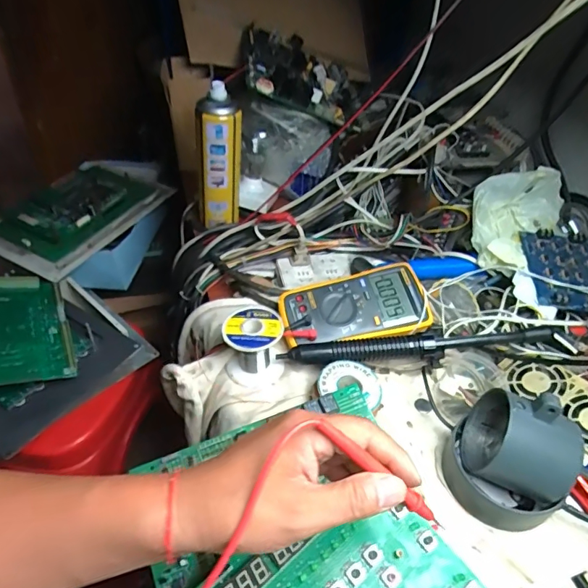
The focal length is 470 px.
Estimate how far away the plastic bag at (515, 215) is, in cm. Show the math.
Endpoints: (510, 172), (510, 275)
Real size ≈ 14.6 cm
Size in pixels = 275 − 172 = 103 px
Depth = focal length × real size / size in pixels = 470 × 14.6 / 103 = 66.6 cm
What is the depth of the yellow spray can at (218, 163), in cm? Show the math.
Endpoints: (218, 80), (218, 225)
Real size ≈ 21.7 cm
Size in pixels = 225 − 80 = 145 px
Depth = focal length × real size / size in pixels = 470 × 21.7 / 145 = 70.3 cm
